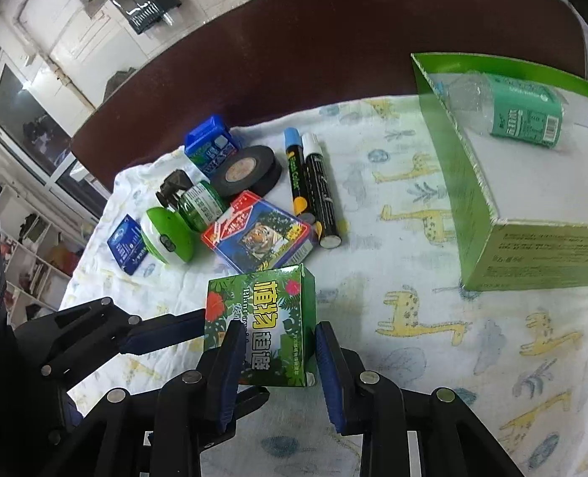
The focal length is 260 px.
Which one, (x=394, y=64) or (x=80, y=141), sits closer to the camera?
(x=394, y=64)

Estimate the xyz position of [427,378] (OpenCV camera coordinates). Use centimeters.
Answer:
(7.2, 7.2, 10.9)

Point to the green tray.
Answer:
(534, 244)

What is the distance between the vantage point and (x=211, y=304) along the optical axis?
0.14 m

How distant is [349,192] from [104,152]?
0.45m

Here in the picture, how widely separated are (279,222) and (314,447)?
15.1cm

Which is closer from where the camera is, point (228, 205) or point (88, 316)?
point (88, 316)

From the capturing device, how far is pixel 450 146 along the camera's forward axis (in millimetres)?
136

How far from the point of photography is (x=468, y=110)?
0.20 meters

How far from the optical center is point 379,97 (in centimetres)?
23.8

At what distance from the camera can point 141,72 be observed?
24.2 centimetres

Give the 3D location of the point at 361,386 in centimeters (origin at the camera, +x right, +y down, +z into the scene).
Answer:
(2.2, 4.6, 7.0)

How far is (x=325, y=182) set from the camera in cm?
20.6

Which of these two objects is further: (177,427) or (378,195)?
(378,195)

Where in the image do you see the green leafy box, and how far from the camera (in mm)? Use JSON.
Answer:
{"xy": [261, 323], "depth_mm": 119}

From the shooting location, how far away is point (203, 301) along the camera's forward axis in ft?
0.64

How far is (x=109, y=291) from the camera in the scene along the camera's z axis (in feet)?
0.87

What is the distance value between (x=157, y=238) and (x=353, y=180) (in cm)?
16.7

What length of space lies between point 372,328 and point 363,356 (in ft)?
0.06
